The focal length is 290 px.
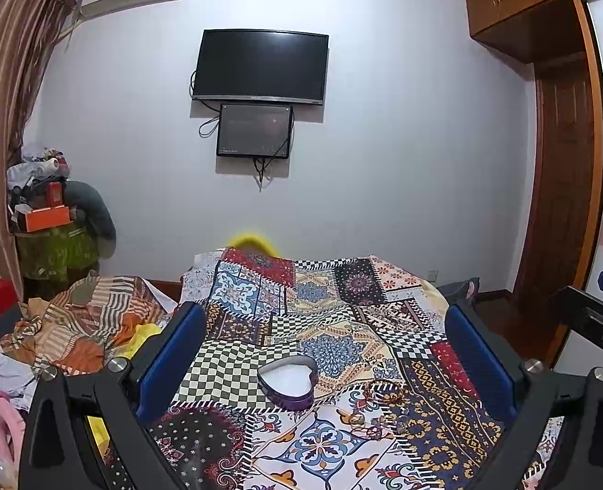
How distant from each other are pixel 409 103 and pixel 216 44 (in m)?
1.199

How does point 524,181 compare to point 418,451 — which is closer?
point 418,451

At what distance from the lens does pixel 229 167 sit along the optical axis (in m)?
1.514

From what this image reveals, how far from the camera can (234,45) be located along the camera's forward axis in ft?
4.102

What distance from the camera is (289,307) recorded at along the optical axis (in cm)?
78.2

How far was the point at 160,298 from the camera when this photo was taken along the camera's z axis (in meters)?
1.006

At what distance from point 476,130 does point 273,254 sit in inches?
62.77

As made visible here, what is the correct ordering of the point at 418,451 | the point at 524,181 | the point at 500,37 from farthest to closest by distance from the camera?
the point at 524,181
the point at 500,37
the point at 418,451

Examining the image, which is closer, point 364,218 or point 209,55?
point 209,55

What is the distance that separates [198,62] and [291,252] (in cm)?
123.0

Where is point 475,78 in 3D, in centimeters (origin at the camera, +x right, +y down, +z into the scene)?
(120.1, -115.6, 146.0)

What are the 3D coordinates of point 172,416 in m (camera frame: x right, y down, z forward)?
(-0.206, 0.268, 0.352)

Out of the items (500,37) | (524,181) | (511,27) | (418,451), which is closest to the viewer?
(418,451)

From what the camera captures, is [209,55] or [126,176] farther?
[126,176]

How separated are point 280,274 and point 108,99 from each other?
1.549 m

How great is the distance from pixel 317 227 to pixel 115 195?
1.282 m

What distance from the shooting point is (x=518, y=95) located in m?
1.511

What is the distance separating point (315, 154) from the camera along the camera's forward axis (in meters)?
1.538

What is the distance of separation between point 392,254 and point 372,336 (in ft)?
4.249

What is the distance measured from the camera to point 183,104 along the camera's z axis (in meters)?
1.383

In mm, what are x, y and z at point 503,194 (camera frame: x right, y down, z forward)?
(1509, -358, 1719)

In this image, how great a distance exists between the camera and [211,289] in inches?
28.82

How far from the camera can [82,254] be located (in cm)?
130.9
